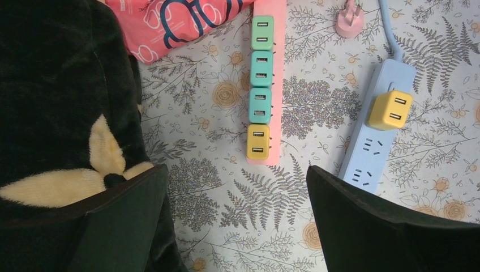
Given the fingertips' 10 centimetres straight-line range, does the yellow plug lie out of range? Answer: yes
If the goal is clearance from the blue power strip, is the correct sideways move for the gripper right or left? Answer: left
